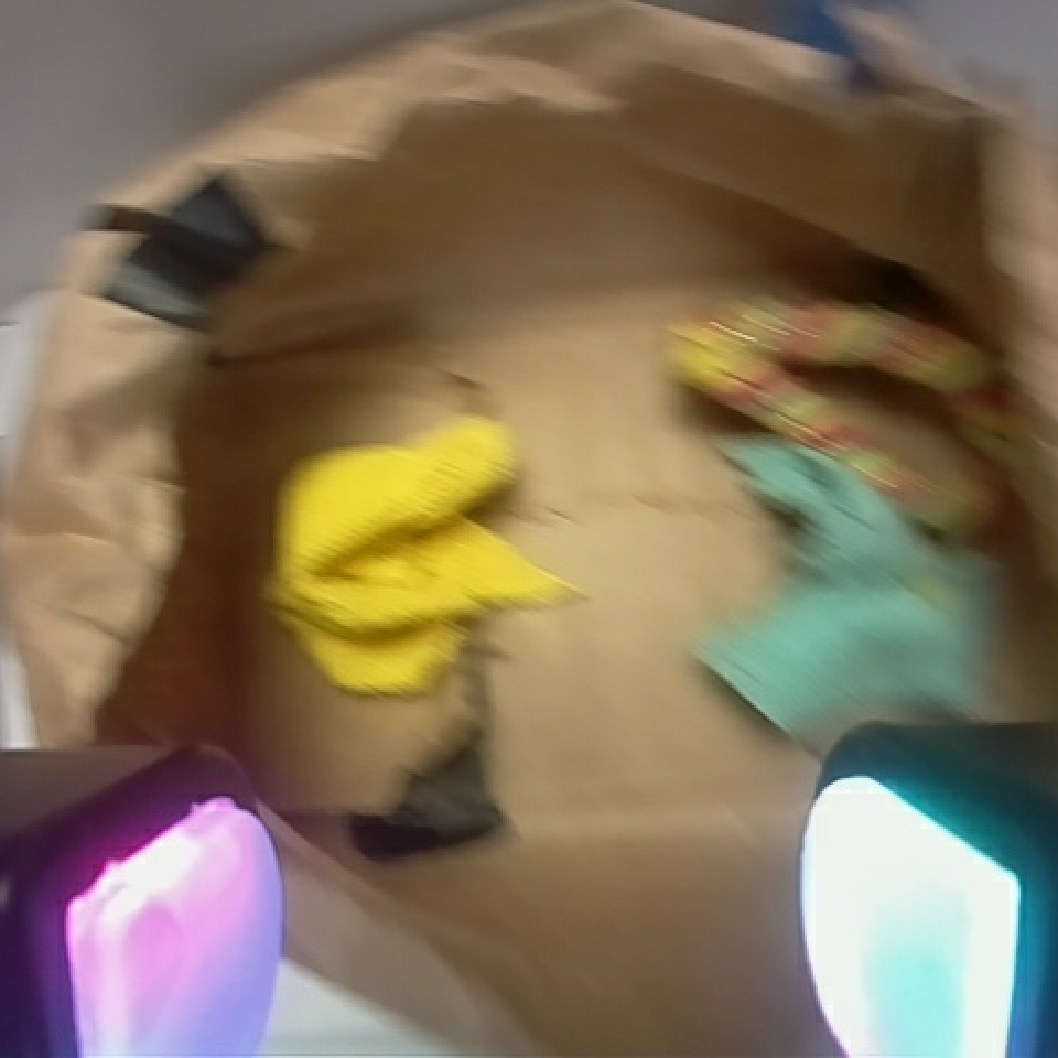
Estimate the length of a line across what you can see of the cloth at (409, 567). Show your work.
True size ≈ 7.0 cm
Edges: (361, 448), (448, 662)
Apparent size = √((448 - 361)² + (662 - 448)²) = 231 px
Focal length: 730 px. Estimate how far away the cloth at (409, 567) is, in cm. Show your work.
Distance from the camera = focal length · true size / apparent size = 730 · 7.0 / 231 = 22.1 cm
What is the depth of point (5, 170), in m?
0.219
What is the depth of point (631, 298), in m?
0.247
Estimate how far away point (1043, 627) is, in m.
0.196
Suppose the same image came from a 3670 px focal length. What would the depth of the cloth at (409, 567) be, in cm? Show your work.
Distance from the camera = focal length · true size / apparent size = 3670 · 7.0 / 231 = 111.2 cm
